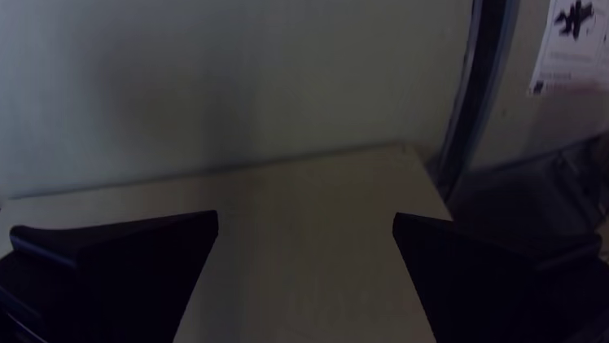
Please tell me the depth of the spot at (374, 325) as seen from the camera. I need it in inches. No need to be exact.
13
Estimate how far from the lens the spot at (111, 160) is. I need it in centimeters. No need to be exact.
50
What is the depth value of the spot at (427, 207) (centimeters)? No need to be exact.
44
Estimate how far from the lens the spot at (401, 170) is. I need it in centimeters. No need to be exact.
50
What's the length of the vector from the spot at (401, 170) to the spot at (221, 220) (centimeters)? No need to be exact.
33
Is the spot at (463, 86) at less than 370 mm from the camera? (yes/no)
no
